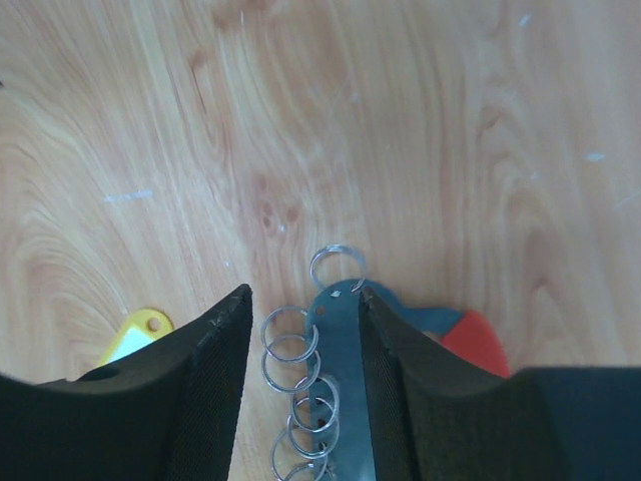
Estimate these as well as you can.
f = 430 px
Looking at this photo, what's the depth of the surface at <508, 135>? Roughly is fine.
The surface at <508, 135> sits about 7 in away.
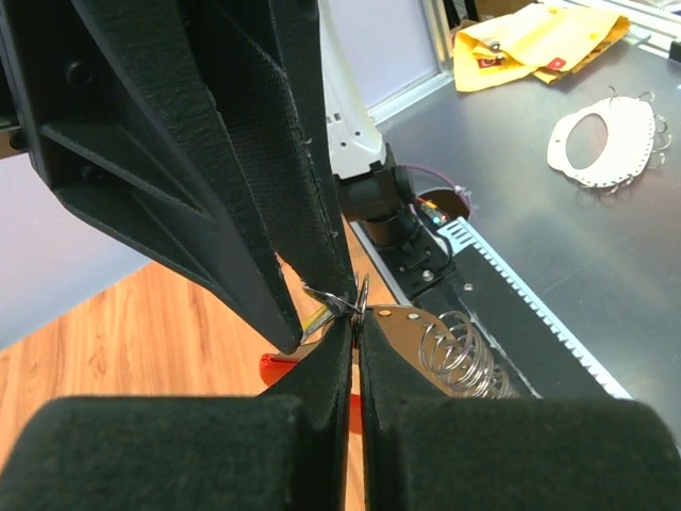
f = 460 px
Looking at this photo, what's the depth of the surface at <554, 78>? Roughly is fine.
The surface at <554, 78> sits about 27 in away.
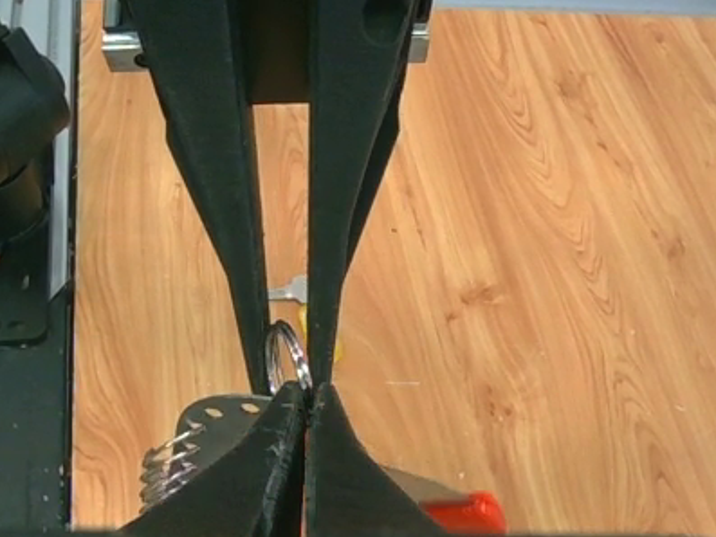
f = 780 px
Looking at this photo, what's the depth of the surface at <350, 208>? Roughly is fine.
The surface at <350, 208> sits about 6 in away.
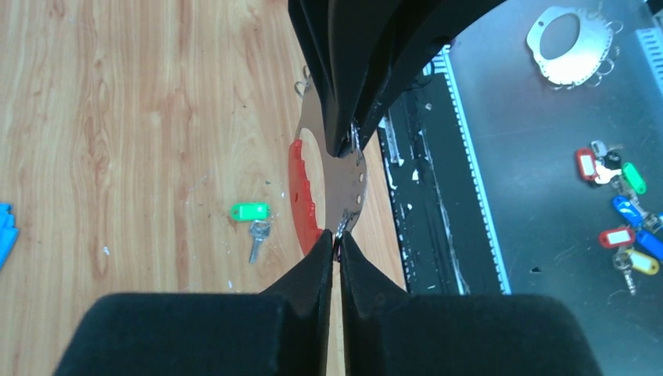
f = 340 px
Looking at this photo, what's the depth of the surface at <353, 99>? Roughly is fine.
The surface at <353, 99> sits about 5 in away.
